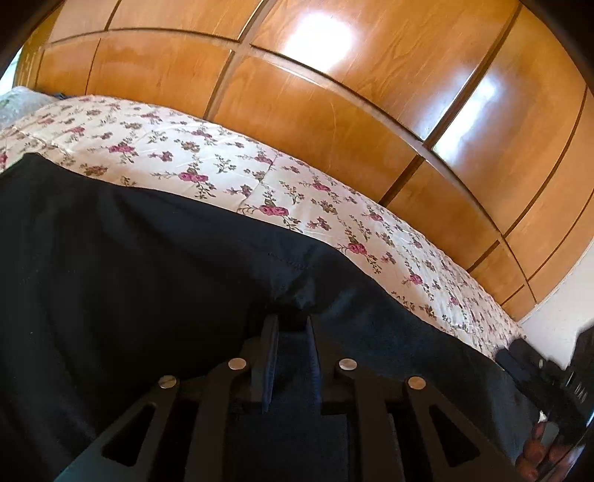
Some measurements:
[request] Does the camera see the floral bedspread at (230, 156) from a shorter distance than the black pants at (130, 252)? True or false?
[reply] false
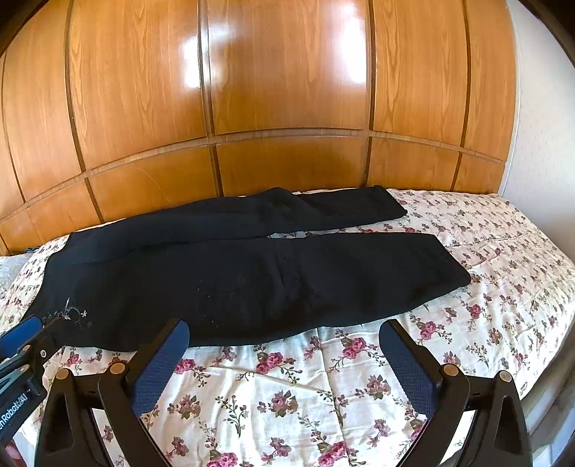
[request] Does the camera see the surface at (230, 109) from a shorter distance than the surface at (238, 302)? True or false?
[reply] false
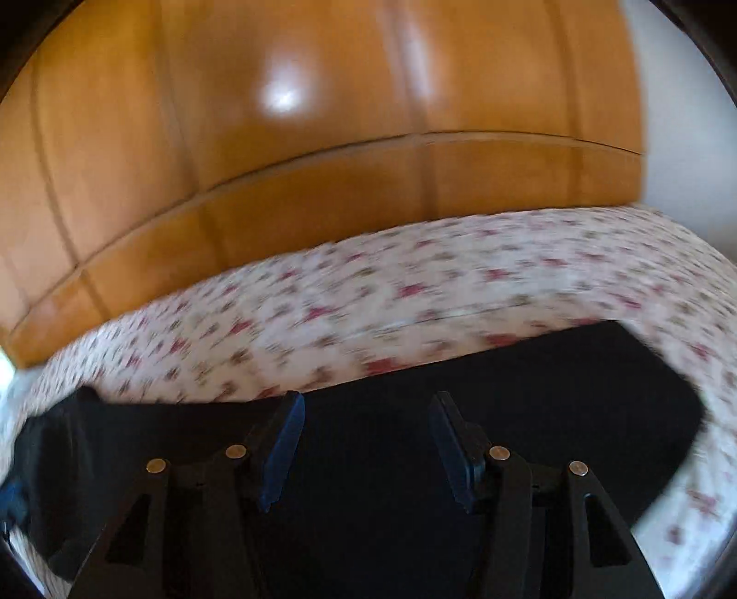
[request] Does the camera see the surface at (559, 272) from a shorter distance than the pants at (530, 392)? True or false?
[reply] false
